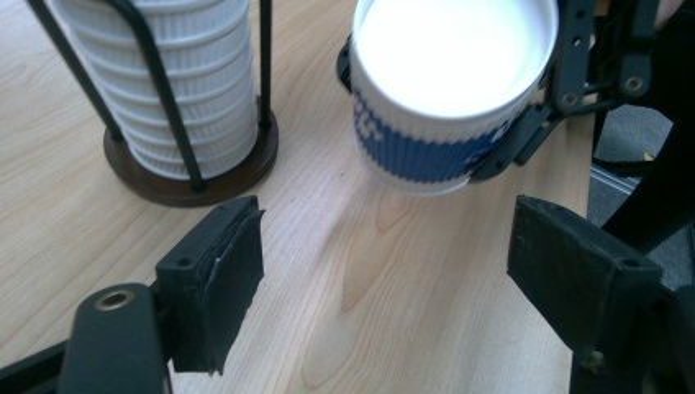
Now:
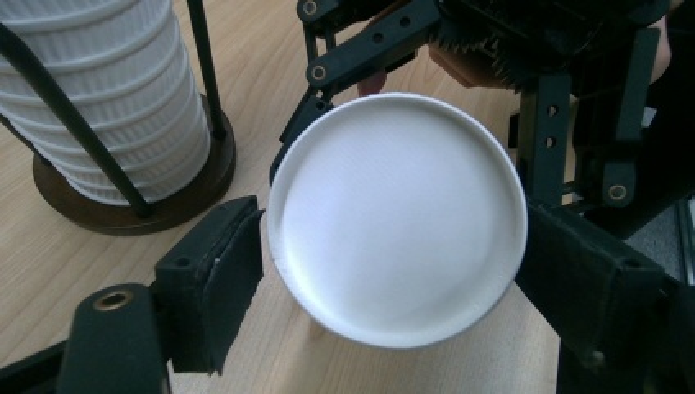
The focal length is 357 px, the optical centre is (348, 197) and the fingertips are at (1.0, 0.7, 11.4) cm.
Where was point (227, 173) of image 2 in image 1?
[270, 159]
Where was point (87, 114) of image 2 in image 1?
[173, 87]
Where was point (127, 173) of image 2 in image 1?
[192, 146]
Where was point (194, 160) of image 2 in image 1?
[245, 143]
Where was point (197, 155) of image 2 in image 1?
[248, 139]
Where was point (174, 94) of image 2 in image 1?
[239, 80]
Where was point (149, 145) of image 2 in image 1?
[214, 122]
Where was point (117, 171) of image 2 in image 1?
[185, 144]
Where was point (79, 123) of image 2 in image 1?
[167, 94]
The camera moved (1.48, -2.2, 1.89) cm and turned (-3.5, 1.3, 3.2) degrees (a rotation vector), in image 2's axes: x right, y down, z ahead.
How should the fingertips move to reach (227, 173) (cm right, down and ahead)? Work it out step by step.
Match in image 1: (270, 159)
Lens distortion: small
Without the rotation = (270, 159) rotated by (3.5, -1.3, -3.2) degrees = (258, 141)
Shift in y = 141 − 173 = -32 px
Pixels from centre = 141 − 197 = -56 px
Depth = (focal length × move down − pixels from centre × move ahead) / shift = (357 × (-2.2) − (-56) × 1.89) / (-32) = (-785.4 − (-105.84)) / (-32) = -679.56 / (-32) = 21.2 cm
Right of the camera = (x − centre x) × depth / focal length = (227 − 348) × 21.2 / 357 = -7.2 cm
Down from the camera = (y − centre y) × depth / focal length = (173 − 197) × 21.2 / 357 = -1.4 cm
Offset = (right, down, depth) − fingertips = (-7.2, -1.4, 21.2) − (1.0, 0.7, 11.4) = (-8.2, -2.1, 9.8) cm
Between the fingers? no
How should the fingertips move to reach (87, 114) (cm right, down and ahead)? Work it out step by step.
Match in image 1: (173, 87)
Lens distortion: small
Without the rotation = (173, 87) rotated by (3.5, -1.3, -3.2) degrees = (152, 72)
Shift in x = 152 − 87 = 65 px
Pixels from centre = 152 − 348 = -196 px
Depth = (focal length × move right − pixels from centre × move ahead) / shift = (357 × 1.48 − (-196) × 1.89) / 65 = (528.36 − (-370.44)) / 65 = 898.8 / 65 = 13.8 cm
Right of the camera = (x − centre x) × depth / focal length = (87 − 348) × 13.8 / 357 = -10.1 cm
Down from the camera = (y − centre y) × depth / focal length = (114 − 197) × 13.8 / 357 = -3.2 cm
Offset = (right, down, depth) − fingertips = (-10.1, -3.2, 13.8) − (1.0, 0.7, 11.4) = (-11.1, -3.9, 2.4) cm
Between the fingers? no
